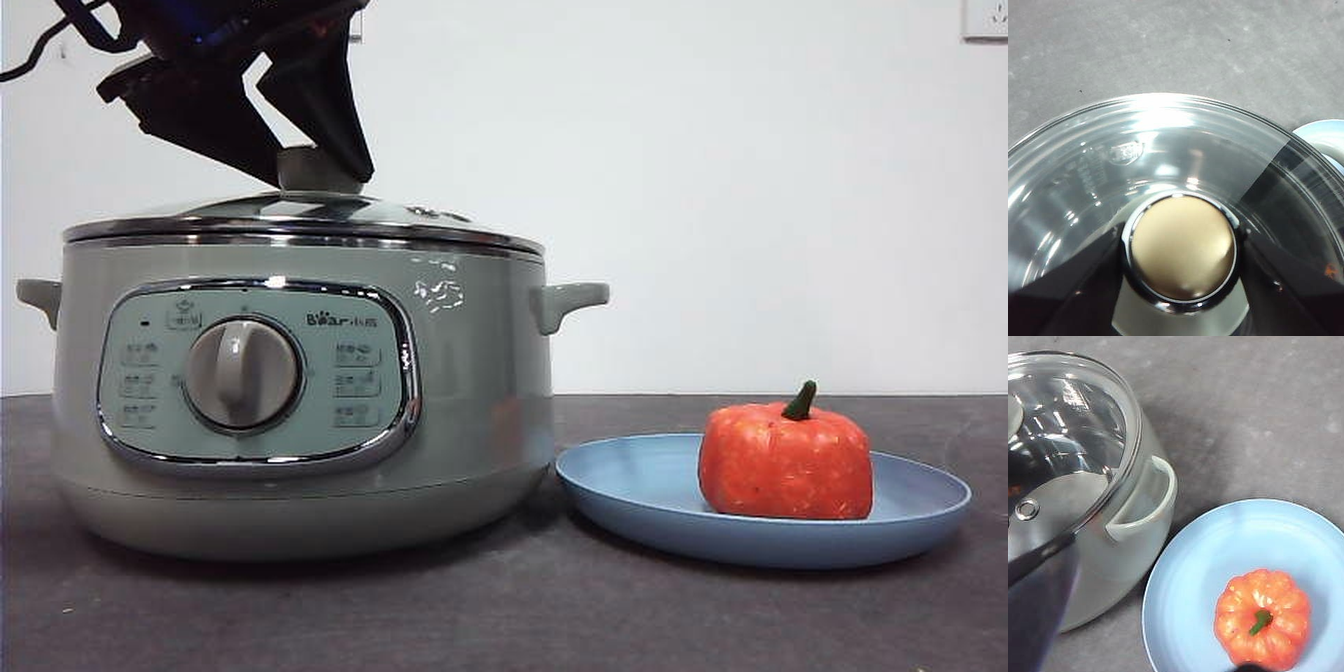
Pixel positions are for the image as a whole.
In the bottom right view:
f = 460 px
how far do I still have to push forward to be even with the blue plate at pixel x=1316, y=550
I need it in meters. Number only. 0.259
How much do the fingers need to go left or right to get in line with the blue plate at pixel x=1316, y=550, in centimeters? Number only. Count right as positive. 7.1
